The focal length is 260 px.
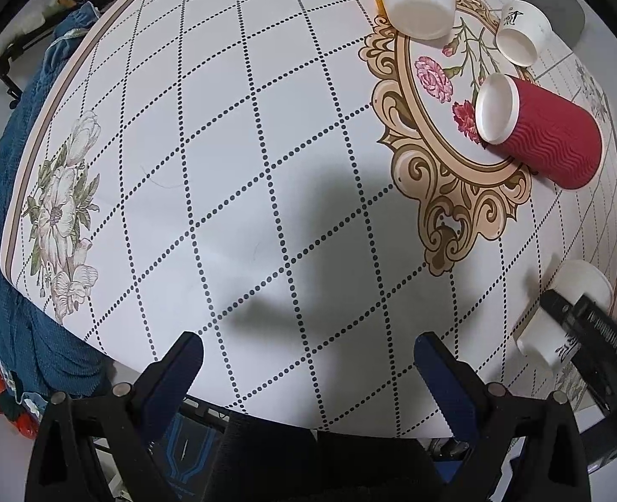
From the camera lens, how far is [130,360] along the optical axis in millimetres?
164

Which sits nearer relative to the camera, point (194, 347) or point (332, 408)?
point (194, 347)

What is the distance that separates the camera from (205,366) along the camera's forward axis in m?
0.167

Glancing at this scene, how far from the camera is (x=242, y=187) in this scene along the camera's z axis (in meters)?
0.168

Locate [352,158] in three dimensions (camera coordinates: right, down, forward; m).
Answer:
(0.030, -0.063, 0.171)

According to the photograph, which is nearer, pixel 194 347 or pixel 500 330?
pixel 194 347

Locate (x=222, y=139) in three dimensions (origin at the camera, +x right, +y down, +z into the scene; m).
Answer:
(-0.061, -0.079, 0.167)

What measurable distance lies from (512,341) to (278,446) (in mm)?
322

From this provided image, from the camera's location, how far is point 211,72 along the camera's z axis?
0.165 meters

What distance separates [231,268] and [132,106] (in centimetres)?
16.8

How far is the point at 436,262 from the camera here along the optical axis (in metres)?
0.175

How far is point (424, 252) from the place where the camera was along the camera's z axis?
17.5cm

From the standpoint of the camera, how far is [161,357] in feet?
0.541

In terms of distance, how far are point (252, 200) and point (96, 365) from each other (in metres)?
1.115

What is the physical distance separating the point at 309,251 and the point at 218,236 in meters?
0.062

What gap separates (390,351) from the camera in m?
0.174

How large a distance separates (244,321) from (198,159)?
11.7 centimetres

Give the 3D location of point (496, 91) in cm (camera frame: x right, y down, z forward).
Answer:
(15.2, -13.1, 14.2)

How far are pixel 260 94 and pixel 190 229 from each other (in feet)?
0.362

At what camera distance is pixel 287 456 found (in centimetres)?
27.5
